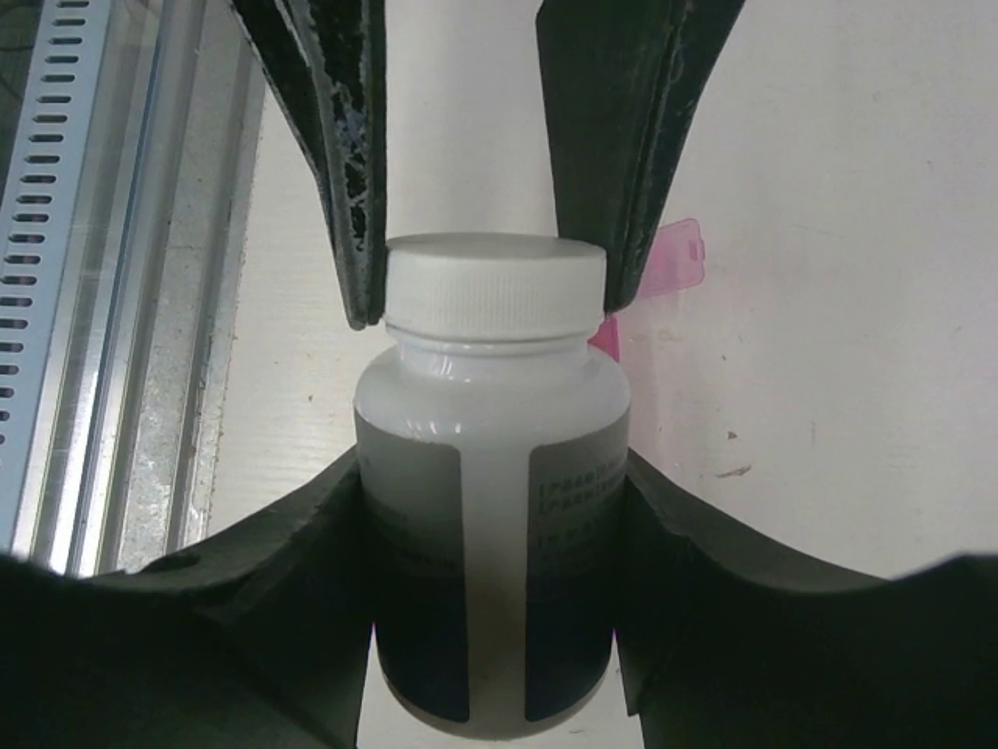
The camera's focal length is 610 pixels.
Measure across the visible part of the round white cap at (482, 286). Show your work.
Actual span ≈ 3.5 cm
Edge pixels: (387, 283), (602, 291)
Span in the image = sqrt((602 - 387)^2 + (291 - 283)^2) = 215 px
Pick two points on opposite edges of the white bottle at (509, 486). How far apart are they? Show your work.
Actual span ≈ 4.4 cm
Edge pixels: (365, 486), (621, 486)
Span in the image = 621 - 365 = 256 px
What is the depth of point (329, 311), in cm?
28.3
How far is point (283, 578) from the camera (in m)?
0.075
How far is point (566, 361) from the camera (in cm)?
9.8
